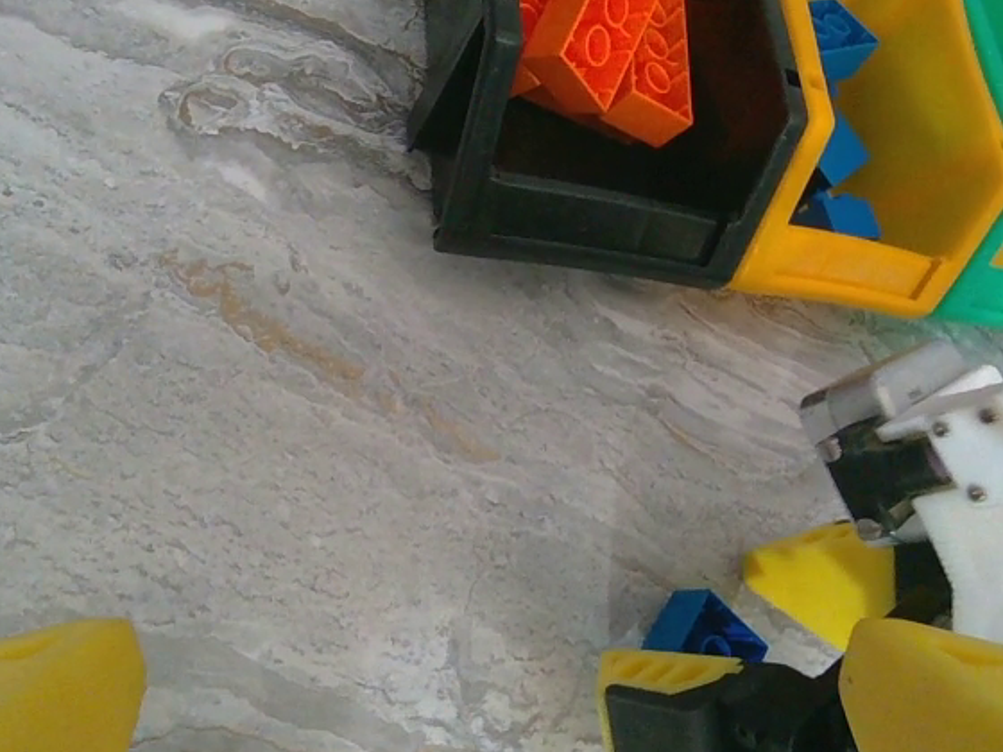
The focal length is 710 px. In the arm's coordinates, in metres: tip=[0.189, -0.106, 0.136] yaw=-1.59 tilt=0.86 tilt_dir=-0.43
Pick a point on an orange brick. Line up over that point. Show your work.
Orange brick: at (593, 22)
Where the gripper would land: (310, 643)
Gap right in the picture ≈ 0.071 m
Gap up in the picture ≈ 0.203 m
Picture right, in the arm's axes = (cos(yaw), sin(yaw)) = (cos(-1.59), sin(-1.59)) = (-0.019, -1.000)
Picture up, in the arm's axes = (-sin(yaw), cos(yaw)) = (1.000, -0.019)
Move = gap right × picture right + gap up × picture up = 0.071 × (-0.019, -1.000) + 0.203 × (1.000, -0.019) = (0.202, -0.075) m
Target = tip + move = (0.189, -0.106) + (0.202, -0.075) = (0.391, -0.181) m
Distance to move = √(0.202² + (-0.075)²) = 0.215 m
Lined up before the move (within 0.02 m)? 0.215 ≥ 0.02, so no
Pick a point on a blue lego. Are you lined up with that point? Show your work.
Blue lego: at (844, 40)
Where the gripper would land: (310, 643)
Gap right in the picture ≈ 0.204 m
Gap up in the picture ≈ 0.251 m
Picture right, in the arm's axes = (cos(yaw), sin(yaw)) = (cos(-1.59), sin(-1.59)) = (-0.019, -1.000)
Picture up, in the arm's axes = (-sin(yaw), cos(yaw)) = (1.000, -0.019)
Move = gap right × picture right + gap up × picture up = 0.204 × (-0.019, -1.000) + 0.251 × (1.000, -0.019) = (0.247, -0.209) m
Target = tip + move = (0.189, -0.106) + (0.247, -0.209) = (0.436, -0.315) m
Distance to move = √(0.247² + (-0.209)²) = 0.324 m
Lined up (within 0.02 m)? 0.324 ≥ 0.02, so no
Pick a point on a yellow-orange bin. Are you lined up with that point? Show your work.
Yellow-orange bin: at (941, 178)
Where the gripper would land: (310, 643)
Gap right in the picture ≈ 0.252 m
Gap up in the picture ≈ 0.193 m
Picture right, in the arm's axes = (cos(yaw), sin(yaw)) = (cos(-1.59), sin(-1.59)) = (-0.019, -1.000)
Picture up, in the arm's axes = (-sin(yaw), cos(yaw)) = (1.000, -0.019)
Move = gap right × picture right + gap up × picture up = 0.252 × (-0.019, -1.000) + 0.193 × (1.000, -0.019) = (0.188, -0.256) m
Target = tip + move = (0.189, -0.106) + (0.188, -0.256) = (0.377, -0.362) m
Distance to move = √(0.188² + (-0.256)²) = 0.318 m
Lined up (within 0.02 m)? 0.318 ≥ 0.02, so no
